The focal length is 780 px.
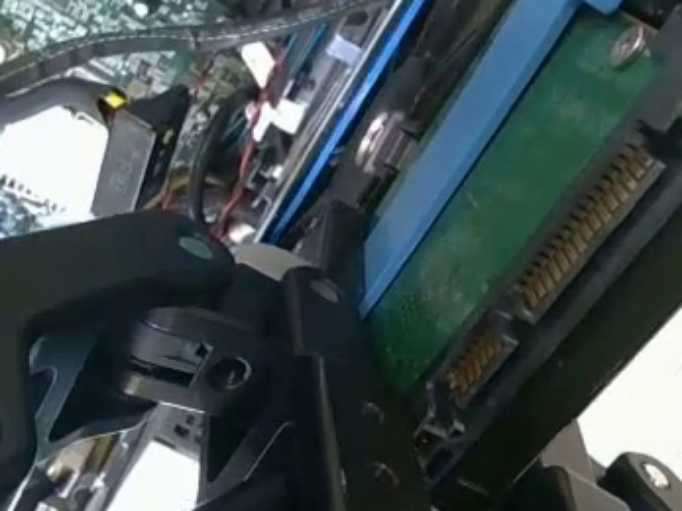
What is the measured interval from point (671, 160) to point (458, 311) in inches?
1.35

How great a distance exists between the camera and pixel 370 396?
0.10 metres

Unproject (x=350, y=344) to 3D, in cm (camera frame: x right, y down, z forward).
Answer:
(0.1, 1.2, 10.4)

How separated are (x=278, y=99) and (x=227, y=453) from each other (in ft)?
0.61

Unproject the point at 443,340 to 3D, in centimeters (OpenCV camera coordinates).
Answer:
(1.4, 1.2, 10.9)

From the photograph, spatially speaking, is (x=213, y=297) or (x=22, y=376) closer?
(x=22, y=376)

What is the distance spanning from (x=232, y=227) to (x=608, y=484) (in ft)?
0.66

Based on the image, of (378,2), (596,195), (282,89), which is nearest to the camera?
(596,195)

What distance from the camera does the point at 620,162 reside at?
0.09m

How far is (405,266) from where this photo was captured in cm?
12.8

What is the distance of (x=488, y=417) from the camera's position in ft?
0.35

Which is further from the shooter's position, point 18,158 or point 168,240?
point 18,158

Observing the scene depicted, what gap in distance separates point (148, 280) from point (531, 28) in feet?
0.22

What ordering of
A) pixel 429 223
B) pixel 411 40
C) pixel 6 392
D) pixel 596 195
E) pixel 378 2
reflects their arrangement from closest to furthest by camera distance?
pixel 6 392, pixel 596 195, pixel 429 223, pixel 411 40, pixel 378 2

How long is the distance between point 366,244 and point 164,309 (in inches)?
1.99

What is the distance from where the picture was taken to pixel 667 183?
0.299 ft

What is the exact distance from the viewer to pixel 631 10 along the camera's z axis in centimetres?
10.3

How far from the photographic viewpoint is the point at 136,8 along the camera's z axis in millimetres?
313

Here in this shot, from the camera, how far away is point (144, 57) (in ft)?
1.06

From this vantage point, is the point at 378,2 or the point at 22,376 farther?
the point at 378,2

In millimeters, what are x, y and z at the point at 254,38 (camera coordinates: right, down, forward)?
(-22, -54, 200)

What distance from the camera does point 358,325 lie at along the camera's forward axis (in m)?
0.11
